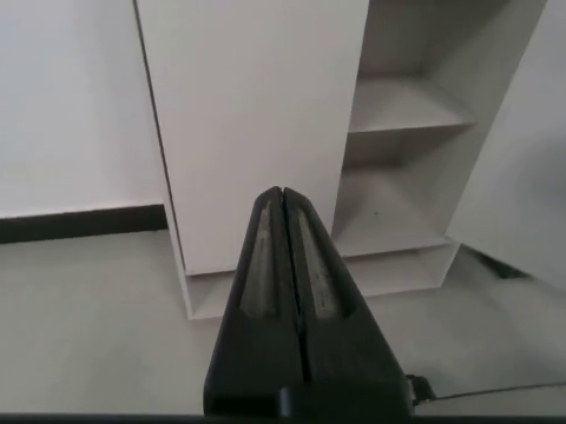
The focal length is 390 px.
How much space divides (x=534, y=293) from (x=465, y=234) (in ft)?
0.717

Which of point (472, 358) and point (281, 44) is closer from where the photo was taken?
point (281, 44)

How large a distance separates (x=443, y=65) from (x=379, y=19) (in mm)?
125

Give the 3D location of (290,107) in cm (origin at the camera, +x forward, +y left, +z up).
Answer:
(43.4, -0.8, 11.6)

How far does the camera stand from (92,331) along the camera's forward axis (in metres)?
0.570

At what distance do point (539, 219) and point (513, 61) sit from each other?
0.208m

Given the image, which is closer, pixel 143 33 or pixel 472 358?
pixel 143 33

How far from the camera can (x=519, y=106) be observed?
49.1cm

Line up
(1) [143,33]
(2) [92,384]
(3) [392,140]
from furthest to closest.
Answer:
(3) [392,140], (2) [92,384], (1) [143,33]

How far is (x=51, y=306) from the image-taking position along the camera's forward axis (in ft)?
1.967

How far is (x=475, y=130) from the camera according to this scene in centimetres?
54.6

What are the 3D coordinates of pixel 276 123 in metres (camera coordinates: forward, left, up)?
(0.439, 0.008, 0.101)

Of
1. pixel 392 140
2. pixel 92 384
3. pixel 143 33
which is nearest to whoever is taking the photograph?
pixel 143 33

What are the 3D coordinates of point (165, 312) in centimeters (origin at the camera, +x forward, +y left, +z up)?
(61.0, 19.1, -16.4)

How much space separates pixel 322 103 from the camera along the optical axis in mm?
439

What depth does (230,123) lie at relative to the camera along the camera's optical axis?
0.423 metres

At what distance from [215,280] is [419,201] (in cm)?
37.6

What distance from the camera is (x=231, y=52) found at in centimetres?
38.4

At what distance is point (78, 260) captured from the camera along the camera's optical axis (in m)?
0.681

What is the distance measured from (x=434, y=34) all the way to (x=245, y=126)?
398 millimetres

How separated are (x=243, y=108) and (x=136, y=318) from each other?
384 millimetres

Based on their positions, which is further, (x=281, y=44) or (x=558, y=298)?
(x=558, y=298)

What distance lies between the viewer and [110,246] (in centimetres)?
71.3
